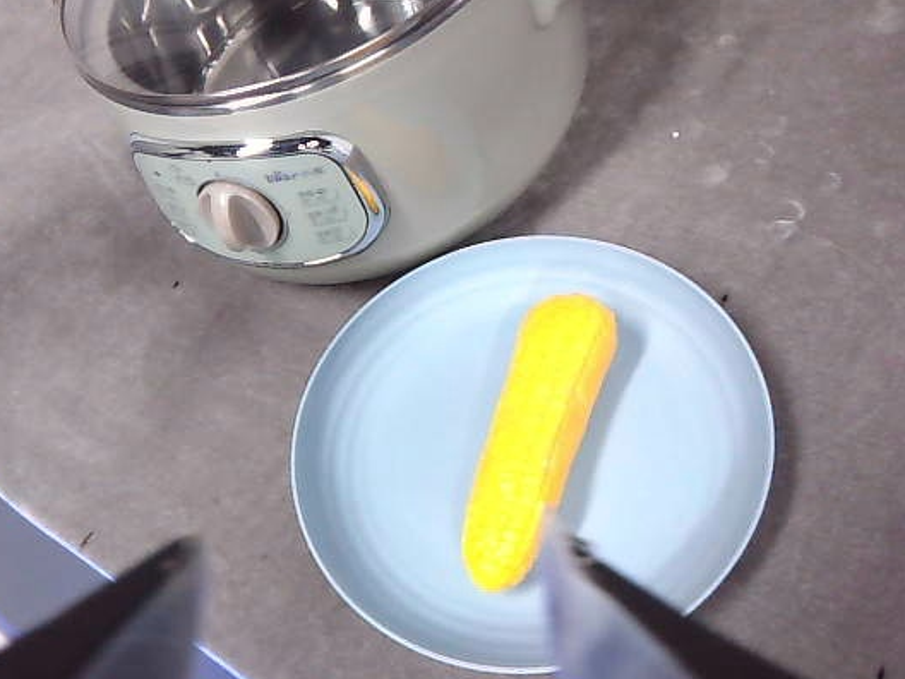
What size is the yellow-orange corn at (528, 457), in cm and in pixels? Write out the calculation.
Physical size ≈ 13.0 cm
Endpoints: (484, 589), (582, 296)
Size in the image = sqrt((582 - 484)^2 + (589 - 296)^2) = 309 px
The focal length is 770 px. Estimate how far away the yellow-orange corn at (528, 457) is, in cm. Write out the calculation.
Depth = focal length * physical size / size in the image = 770 * 13.0 / 309 = 32.4 cm
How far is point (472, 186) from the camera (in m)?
0.359
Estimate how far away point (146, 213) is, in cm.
50.3
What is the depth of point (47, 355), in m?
0.468
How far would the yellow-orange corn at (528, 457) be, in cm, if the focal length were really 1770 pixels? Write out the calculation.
Depth = focal length * physical size / size in the image = 1770 * 13.0 / 309 = 74.5 cm
